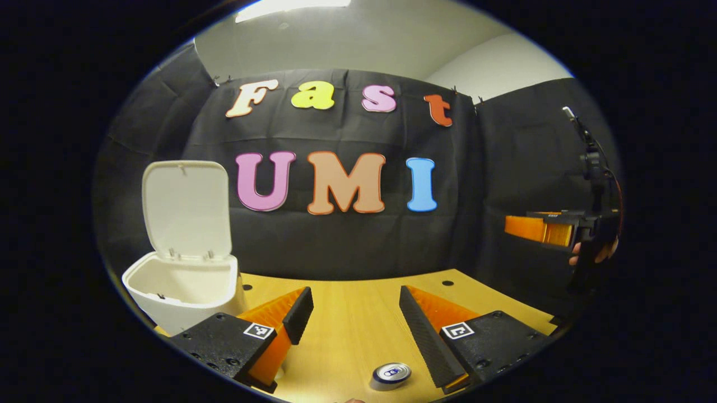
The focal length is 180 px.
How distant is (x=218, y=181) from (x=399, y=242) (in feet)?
2.413

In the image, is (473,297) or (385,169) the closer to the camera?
(473,297)

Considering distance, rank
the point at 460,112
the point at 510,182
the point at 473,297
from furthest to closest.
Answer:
the point at 460,112 > the point at 510,182 > the point at 473,297

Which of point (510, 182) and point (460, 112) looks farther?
point (460, 112)

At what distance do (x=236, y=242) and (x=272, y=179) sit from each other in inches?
15.19

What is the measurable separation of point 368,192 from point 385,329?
23.47 inches

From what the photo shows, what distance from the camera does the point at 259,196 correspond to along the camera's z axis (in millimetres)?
703

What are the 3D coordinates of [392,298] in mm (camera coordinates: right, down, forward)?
(113, 348, 490)

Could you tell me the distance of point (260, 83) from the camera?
698 mm

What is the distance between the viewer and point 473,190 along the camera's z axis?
0.803 meters

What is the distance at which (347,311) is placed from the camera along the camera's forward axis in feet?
1.379

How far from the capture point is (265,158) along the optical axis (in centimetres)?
70.8

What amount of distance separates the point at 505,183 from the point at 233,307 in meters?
1.104

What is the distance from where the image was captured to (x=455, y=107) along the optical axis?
0.832 meters

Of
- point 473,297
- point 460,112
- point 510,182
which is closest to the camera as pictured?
point 473,297

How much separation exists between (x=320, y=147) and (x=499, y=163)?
940 mm

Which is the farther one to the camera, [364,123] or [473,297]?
[364,123]

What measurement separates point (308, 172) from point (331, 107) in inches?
16.11

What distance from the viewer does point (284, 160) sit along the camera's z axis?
2.347 feet

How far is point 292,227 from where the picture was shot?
2.360ft

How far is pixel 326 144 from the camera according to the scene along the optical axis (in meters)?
0.748

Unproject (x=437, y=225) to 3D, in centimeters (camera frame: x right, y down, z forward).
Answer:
(37.7, 12.0, 78.0)

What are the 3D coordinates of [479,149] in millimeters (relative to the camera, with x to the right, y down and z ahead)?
(705, -352, 807)
